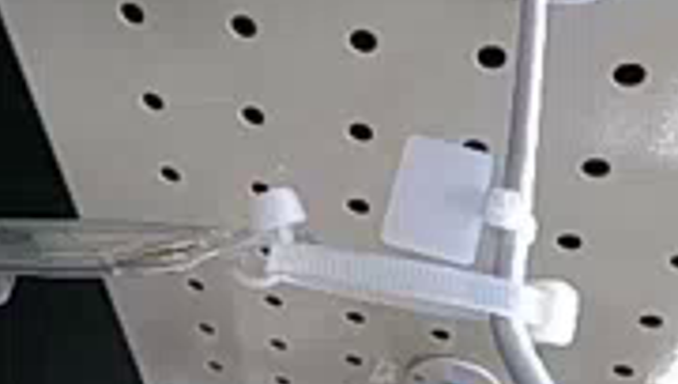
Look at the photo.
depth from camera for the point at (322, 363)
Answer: 12.1 inches
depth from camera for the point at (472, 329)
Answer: 10.5 inches
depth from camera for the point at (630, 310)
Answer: 9.5 inches
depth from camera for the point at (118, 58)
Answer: 8.5 inches
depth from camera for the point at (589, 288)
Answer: 9.4 inches
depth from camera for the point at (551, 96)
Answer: 7.6 inches
